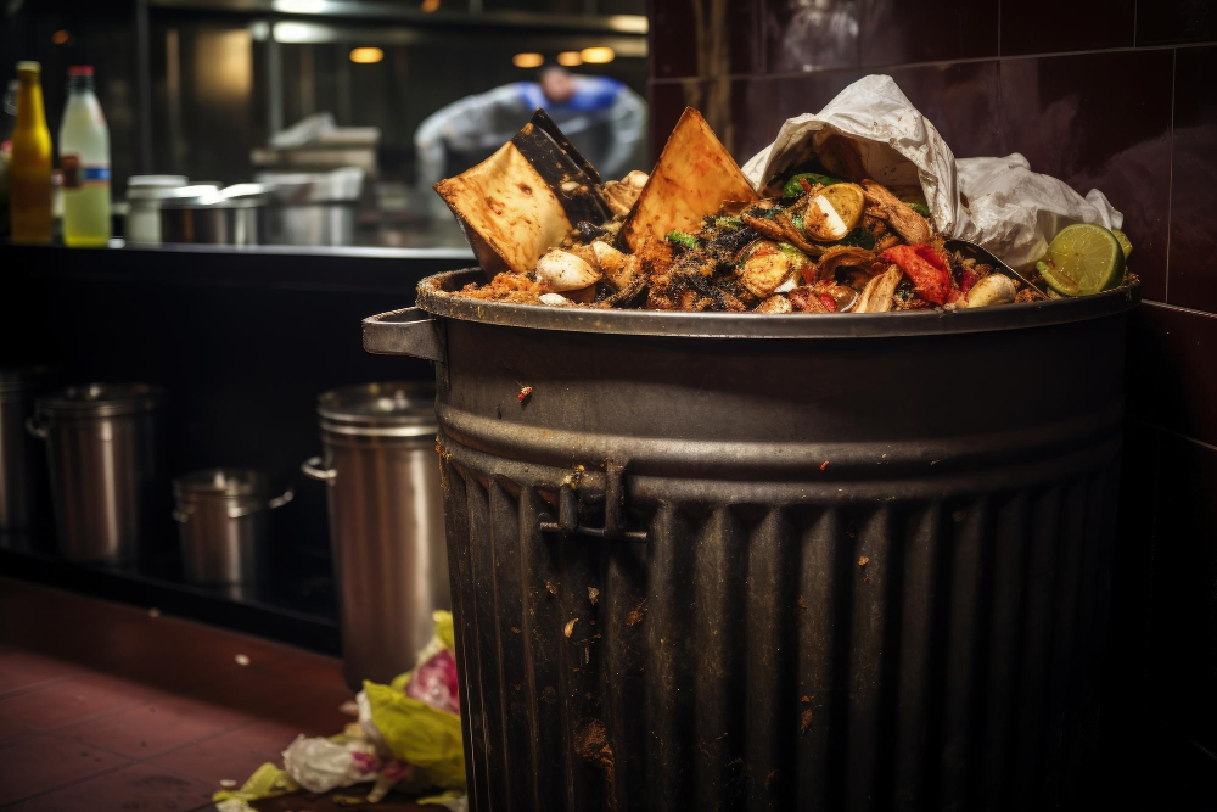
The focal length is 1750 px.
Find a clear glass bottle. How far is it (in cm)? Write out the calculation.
Pixel: (84, 164)
Endpoints: (82, 65), (89, 245)
Span in the image = √((89 − 82)² + (245 − 65)²) = 180 px
Real span ≈ 27.6 cm
Distance = focal length × real span / span in the image = 1750 × 27.6 / 180 = 268.3 cm
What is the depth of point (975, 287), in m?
1.449
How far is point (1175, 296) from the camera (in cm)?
155.7
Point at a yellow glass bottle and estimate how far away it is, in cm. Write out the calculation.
Pixel: (31, 161)
Endpoints: (29, 62), (32, 242)
Span in the image = √((32 − 29)² + (242 − 62)²) = 180 px
Real span ≈ 28.1 cm
Distance = focal length × real span / span in the image = 1750 × 28.1 / 180 = 273.2 cm
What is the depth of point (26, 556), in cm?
261.2
